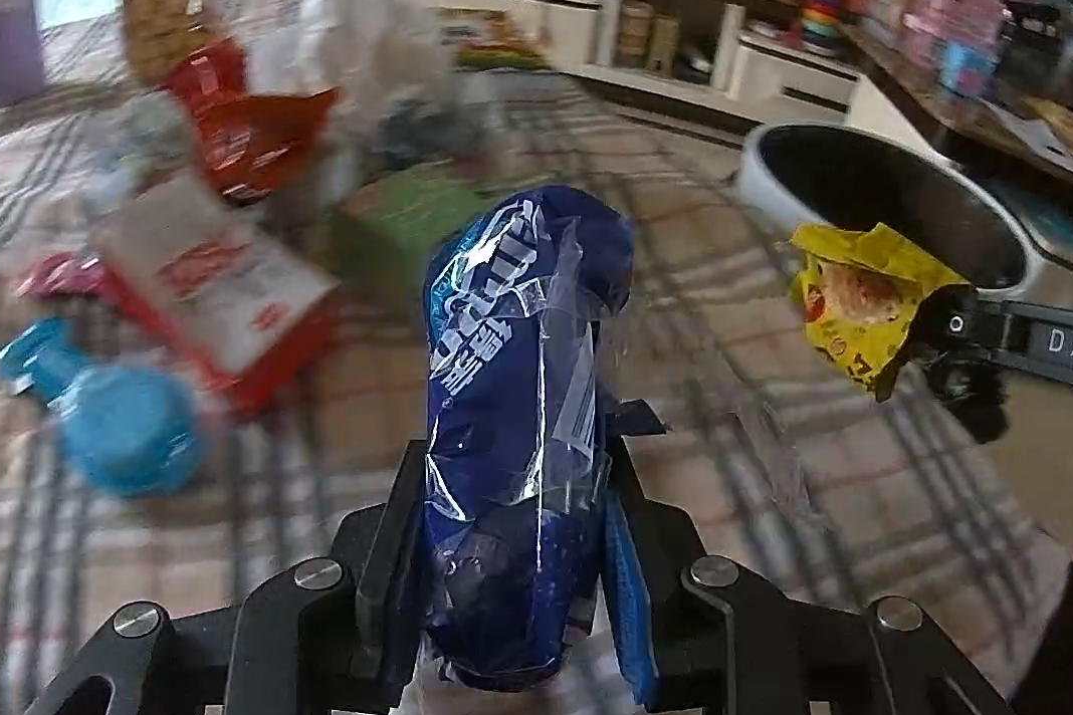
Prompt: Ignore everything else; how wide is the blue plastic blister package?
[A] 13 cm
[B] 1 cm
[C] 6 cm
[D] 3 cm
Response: D

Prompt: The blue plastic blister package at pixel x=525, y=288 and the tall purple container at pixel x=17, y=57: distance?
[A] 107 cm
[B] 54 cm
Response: B

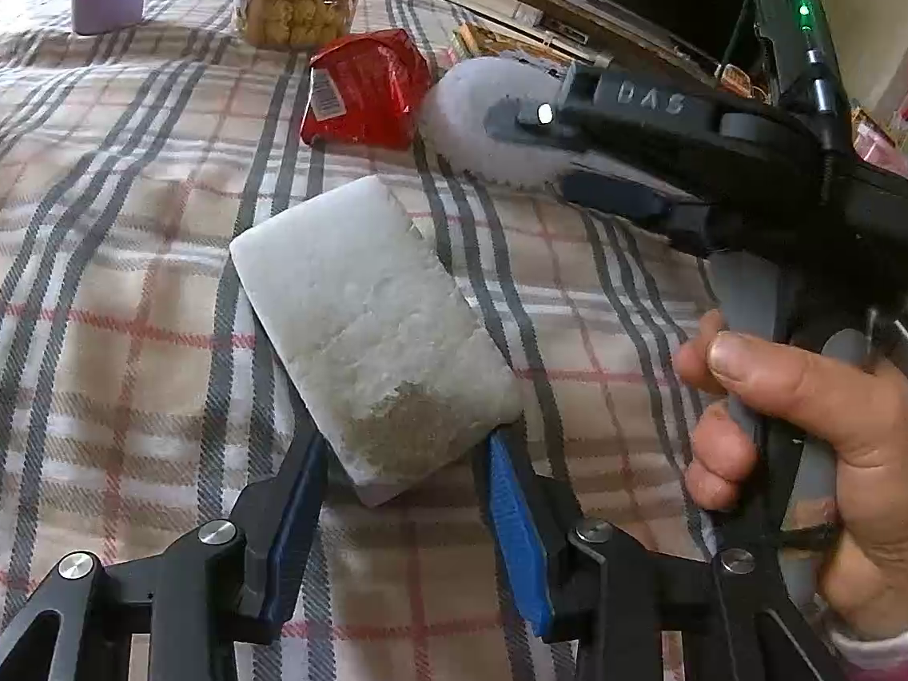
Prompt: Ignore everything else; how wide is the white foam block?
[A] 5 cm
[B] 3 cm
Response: A

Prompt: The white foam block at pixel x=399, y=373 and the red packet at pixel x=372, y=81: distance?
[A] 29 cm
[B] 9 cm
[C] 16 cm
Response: C

